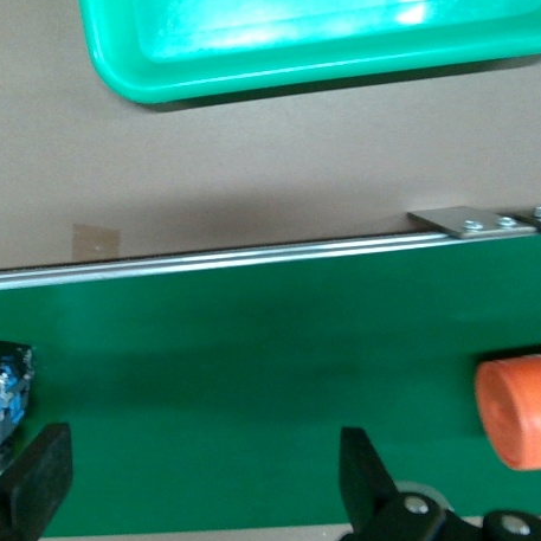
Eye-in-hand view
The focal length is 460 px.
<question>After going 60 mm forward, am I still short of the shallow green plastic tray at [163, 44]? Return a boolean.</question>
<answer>true</answer>
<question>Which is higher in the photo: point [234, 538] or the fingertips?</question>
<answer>In the photo, the fingertips appear higher than point [234, 538].</answer>
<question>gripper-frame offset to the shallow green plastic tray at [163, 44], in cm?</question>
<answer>Shift 2.9 cm to the left, 17.2 cm up and 10.3 cm forward.</answer>
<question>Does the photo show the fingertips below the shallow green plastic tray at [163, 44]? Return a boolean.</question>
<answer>True.</answer>
